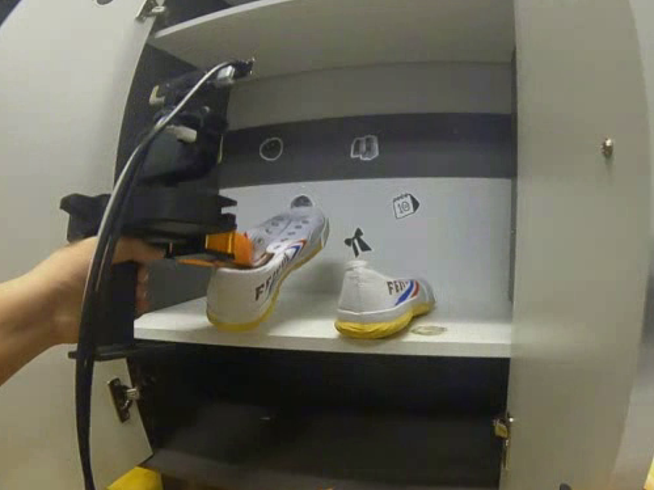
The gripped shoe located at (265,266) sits 40.2 centimetres from the camera.
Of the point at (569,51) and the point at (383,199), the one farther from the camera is the point at (383,199).
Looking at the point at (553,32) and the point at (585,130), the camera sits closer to the point at (585,130).
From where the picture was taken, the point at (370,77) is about 64.5 centimetres away.
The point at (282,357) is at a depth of 66.2 centimetres.
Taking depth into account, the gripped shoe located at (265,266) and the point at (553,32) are 32.3 centimetres apart.
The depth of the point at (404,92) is 62.7 centimetres.
